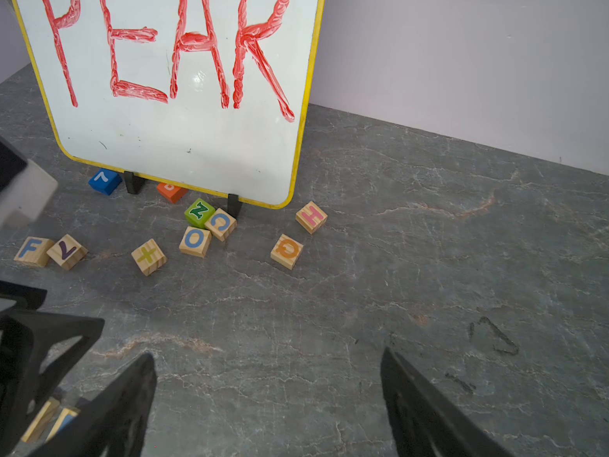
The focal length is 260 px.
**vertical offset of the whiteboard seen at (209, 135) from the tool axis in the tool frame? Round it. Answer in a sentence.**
Jog 3 centimetres up.

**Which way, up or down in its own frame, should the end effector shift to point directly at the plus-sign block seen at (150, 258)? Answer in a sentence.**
It's down.

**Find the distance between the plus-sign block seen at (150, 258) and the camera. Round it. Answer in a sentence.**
That's 31 centimetres.

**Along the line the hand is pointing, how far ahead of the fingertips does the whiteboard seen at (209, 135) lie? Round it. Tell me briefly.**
Roughly 26 centimetres.

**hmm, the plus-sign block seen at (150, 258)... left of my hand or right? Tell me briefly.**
Easy: left.

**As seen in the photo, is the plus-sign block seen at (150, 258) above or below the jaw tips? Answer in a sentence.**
In the photo, the plus-sign block seen at (150, 258) is above the jaw tips.

